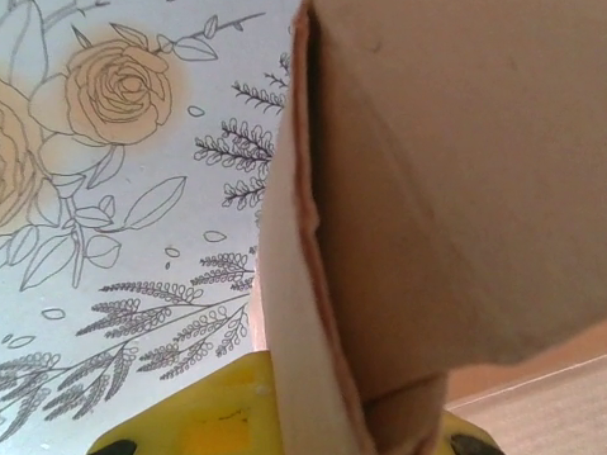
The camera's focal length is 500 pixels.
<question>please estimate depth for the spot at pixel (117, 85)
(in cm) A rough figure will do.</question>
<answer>12 cm</answer>
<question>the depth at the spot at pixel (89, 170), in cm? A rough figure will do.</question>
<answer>12 cm</answer>
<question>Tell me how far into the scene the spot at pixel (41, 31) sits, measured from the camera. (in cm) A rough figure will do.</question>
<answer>11 cm</answer>
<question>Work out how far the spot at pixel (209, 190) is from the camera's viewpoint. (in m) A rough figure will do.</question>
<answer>0.14 m</answer>
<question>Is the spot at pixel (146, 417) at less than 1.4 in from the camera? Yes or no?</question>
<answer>No</answer>
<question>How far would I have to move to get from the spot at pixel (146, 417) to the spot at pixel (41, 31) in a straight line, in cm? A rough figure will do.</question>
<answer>9 cm</answer>
